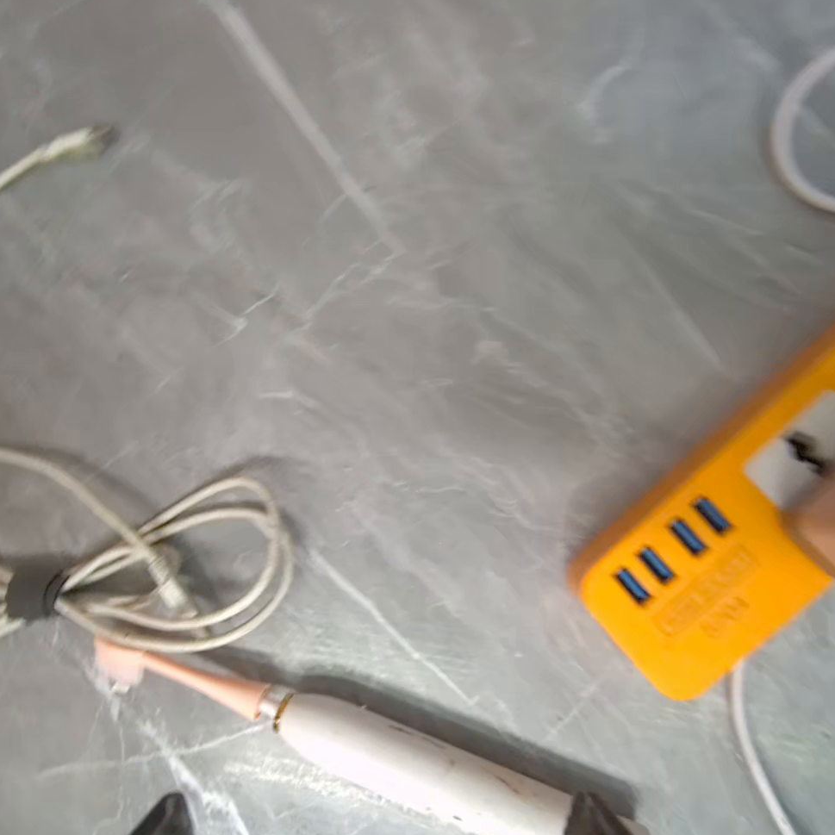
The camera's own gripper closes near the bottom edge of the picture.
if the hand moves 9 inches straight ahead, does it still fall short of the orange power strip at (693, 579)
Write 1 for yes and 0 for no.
0
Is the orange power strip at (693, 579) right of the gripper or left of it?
right
